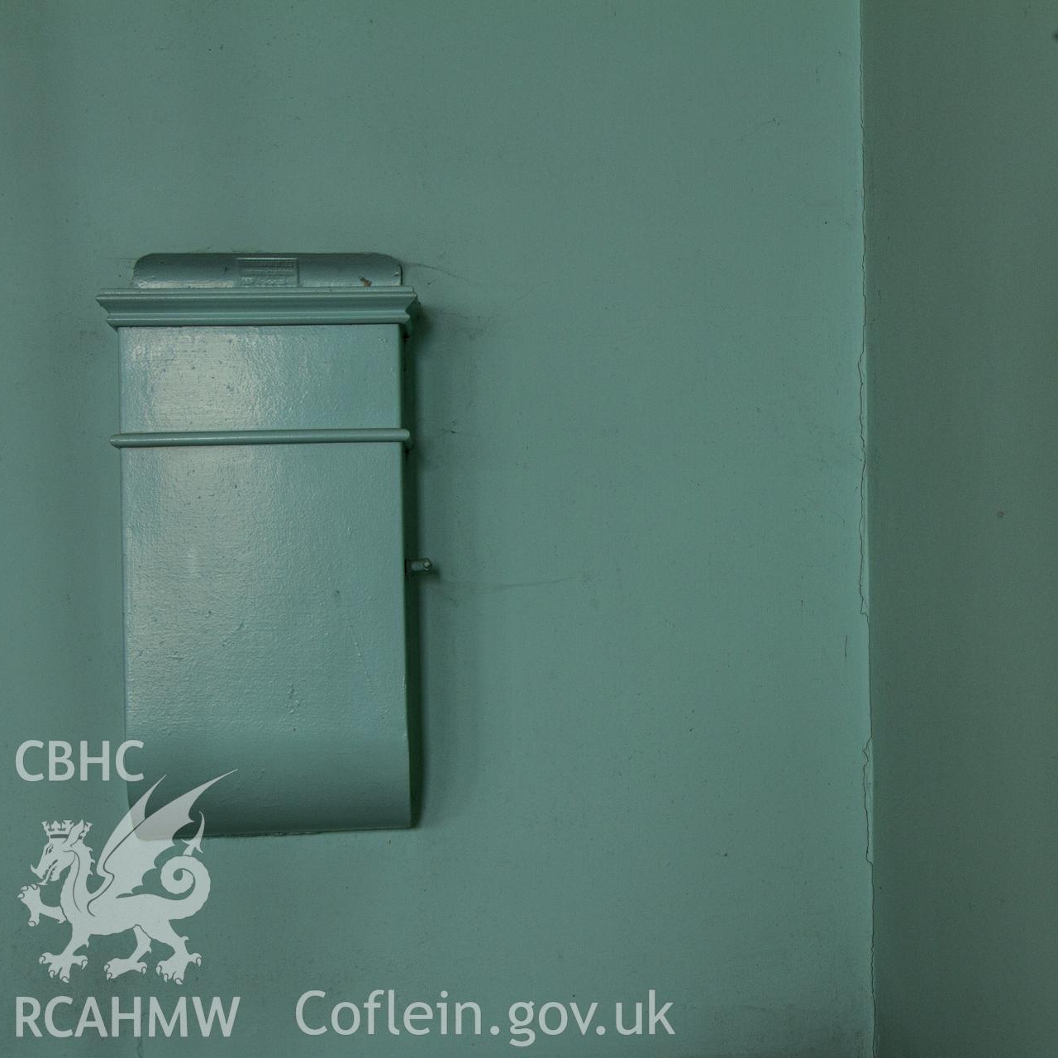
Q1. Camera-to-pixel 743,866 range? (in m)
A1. 1.7 metres.

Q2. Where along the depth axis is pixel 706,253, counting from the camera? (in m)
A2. 1.7 metres.

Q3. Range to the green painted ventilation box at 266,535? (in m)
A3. 1.6 metres.

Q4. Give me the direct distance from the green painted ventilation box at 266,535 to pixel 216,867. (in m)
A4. 0.3 metres.

